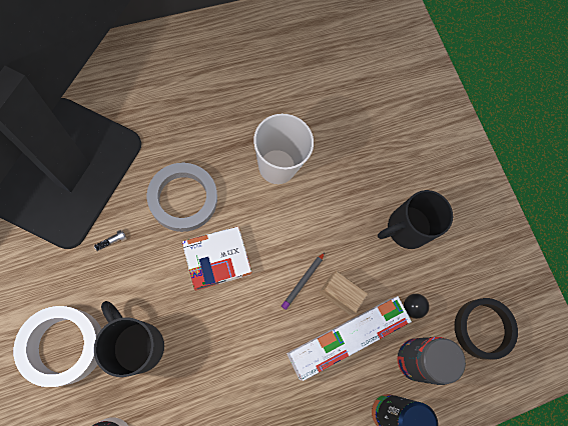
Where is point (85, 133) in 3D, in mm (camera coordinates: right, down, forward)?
(-324, -130, 824)

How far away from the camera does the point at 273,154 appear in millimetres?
855

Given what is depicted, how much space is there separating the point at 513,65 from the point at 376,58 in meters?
1.07

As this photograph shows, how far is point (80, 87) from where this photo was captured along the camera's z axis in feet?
2.81

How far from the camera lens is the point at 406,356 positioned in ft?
2.45

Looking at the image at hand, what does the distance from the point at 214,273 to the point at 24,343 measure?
27.5 cm

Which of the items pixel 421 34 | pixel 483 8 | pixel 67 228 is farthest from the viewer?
pixel 483 8

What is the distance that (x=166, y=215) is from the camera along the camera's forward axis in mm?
788

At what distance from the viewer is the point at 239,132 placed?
86.4cm

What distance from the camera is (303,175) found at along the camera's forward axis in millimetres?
855

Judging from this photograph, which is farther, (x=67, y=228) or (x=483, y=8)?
(x=483, y=8)

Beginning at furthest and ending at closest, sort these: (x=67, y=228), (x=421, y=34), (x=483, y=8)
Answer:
(x=483, y=8) → (x=421, y=34) → (x=67, y=228)

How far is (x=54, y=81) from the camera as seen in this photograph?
659mm

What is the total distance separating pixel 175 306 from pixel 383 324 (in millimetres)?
318

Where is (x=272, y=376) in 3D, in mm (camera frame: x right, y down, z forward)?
(-16, 248, 763)

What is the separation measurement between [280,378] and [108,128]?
0.49 metres

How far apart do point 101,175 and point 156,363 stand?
1.011 feet

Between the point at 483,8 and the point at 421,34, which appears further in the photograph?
the point at 483,8

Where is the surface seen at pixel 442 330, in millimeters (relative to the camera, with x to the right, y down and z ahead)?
(256, 190, 809)

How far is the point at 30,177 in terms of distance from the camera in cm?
79.6

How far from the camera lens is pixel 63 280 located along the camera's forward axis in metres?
0.77

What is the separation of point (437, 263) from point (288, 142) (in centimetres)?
32.2
